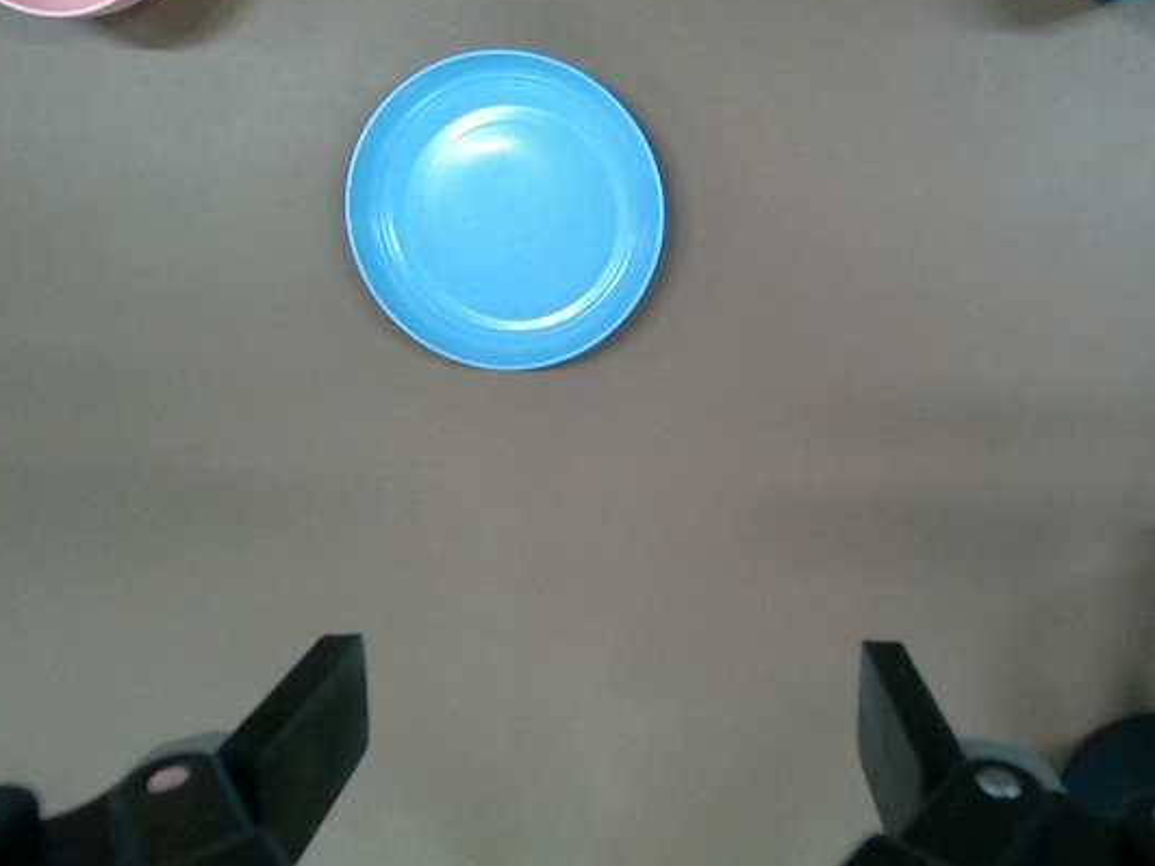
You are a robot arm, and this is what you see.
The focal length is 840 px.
How far is the blue plate at pixel (504, 183) from me, looking through this camera? Tell me briefly.
Estimated at 21.2 inches.
I'm curious how wide the blue plate at pixel (504, 183) is. Answer in a sentence.
I'd put it at 7.9 inches.
